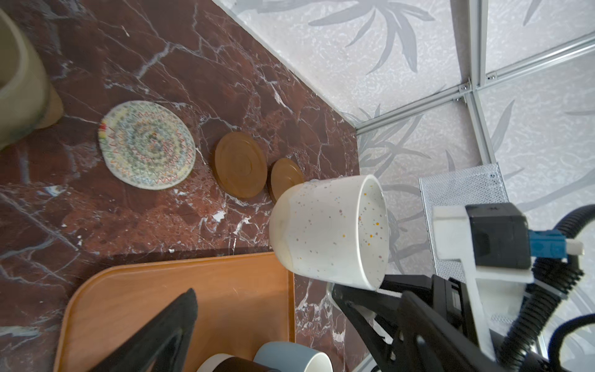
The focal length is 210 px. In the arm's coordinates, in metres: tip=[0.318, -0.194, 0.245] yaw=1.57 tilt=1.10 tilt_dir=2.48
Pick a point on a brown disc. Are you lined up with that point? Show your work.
Brown disc: pixel (239, 164)
Spot straight below the gripper: (136, 279)
Error right in the picture ~ 0.116 m
Error up in the picture ~ 0.164 m
Picture right, in the arm's axes = (cos(yaw), sin(yaw)) = (cos(1.57), sin(1.57)) = (0.001, 1.000)
Picture up, in the arm's axes = (-sin(yaw), cos(yaw)) = (-1.000, 0.001)
Move = error right * picture right + error up * picture up = 0.116 * (0.001, 1.000) + 0.164 * (-1.000, 0.001) = (-0.164, 0.116) m
Goal = tip + move = (0.318, -0.194) + (-0.164, 0.116) = (0.154, -0.078) m
Distance to move = sqrt((-0.164)**2 + 0.116**2) = 0.201 m
Lined up (within 0.02 m)? 0.201 >= 0.02, so no
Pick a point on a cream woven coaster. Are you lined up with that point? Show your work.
Cream woven coaster: pixel (147, 149)
Spot straight below the gripper: (136, 279)
Error right in the picture ~ -0.017 m (measured in the arm's xy plane; from this camera angle, the point appears right of the landing spot)
Error up in the picture ~ 0.142 m
Picture right, in the arm's axes = (cos(yaw), sin(yaw)) = (cos(1.57), sin(1.57)) = (0.001, 1.000)
Picture up, in the arm's axes = (-sin(yaw), cos(yaw)) = (-1.000, 0.001)
Move = error right * picture right + error up * picture up = -0.017 * (0.001, 1.000) + 0.142 * (-1.000, 0.001) = (-0.142, -0.017) m
Goal = tip + move = (0.318, -0.194) + (-0.142, -0.017) = (0.176, -0.211) m
Distance to move = sqrt((-0.142)**2 + (-0.017)**2) = 0.143 m
Lined up (within 0.02 m)? 0.143 >= 0.02, so no
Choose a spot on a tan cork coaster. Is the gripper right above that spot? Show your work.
Tan cork coaster: pixel (55, 110)
Spot straight below the gripper: (136, 279)
Error right in the picture ~ -0.097 m
Error up in the picture ~ 0.151 m
Picture right, in the arm's axes = (cos(yaw), sin(yaw)) = (cos(1.57), sin(1.57)) = (0.001, 1.000)
Picture up, in the arm's axes = (-sin(yaw), cos(yaw)) = (-1.000, 0.001)
Move = error right * picture right + error up * picture up = -0.097 * (0.001, 1.000) + 0.151 * (-1.000, 0.001) = (-0.151, -0.097) m
Goal = tip + move = (0.318, -0.194) + (-0.151, -0.097) = (0.167, -0.291) m
Distance to move = sqrt((-0.151)**2 + (-0.097)**2) = 0.179 m
Lined up (within 0.02 m)? 0.179 >= 0.02, so no
